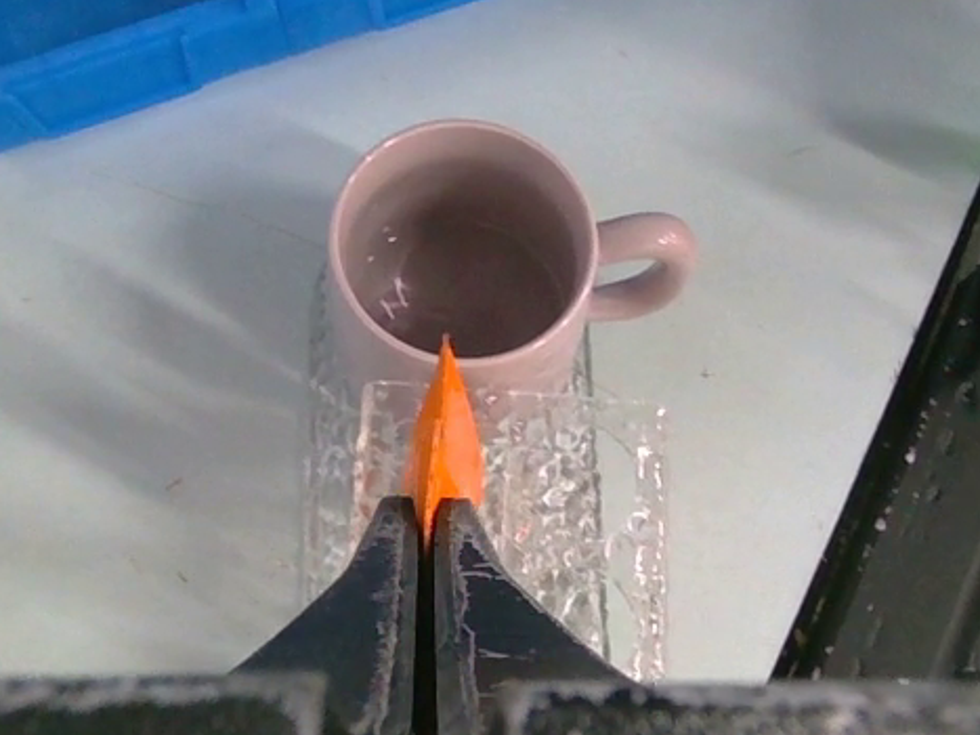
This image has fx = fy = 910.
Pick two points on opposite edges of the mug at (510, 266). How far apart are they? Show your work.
Physical size ≈ 9.0 cm
Edge pixels: (502, 391), (519, 135)
Size in pixels = sqrt((519 - 502)^2 + (391 - 135)^2) = 257 px
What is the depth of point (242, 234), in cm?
39.9
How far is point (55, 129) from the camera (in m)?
0.383
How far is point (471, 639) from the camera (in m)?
0.086
